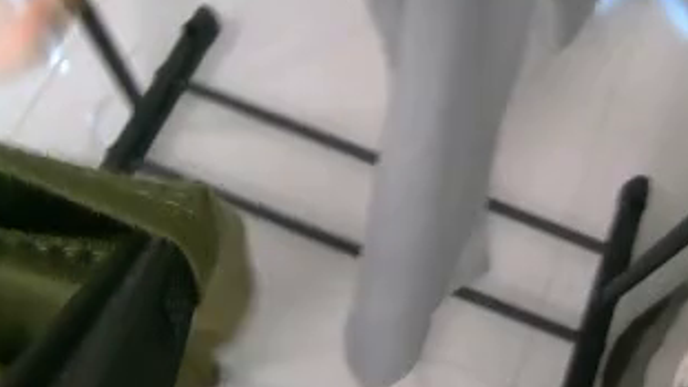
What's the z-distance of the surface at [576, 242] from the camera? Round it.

104 centimeters

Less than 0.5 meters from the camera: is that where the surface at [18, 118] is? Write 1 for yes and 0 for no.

0

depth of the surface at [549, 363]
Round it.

97 centimeters

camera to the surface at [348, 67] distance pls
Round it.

116 centimeters

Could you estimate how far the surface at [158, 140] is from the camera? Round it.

111 centimeters

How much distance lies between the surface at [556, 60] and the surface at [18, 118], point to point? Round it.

84 centimeters

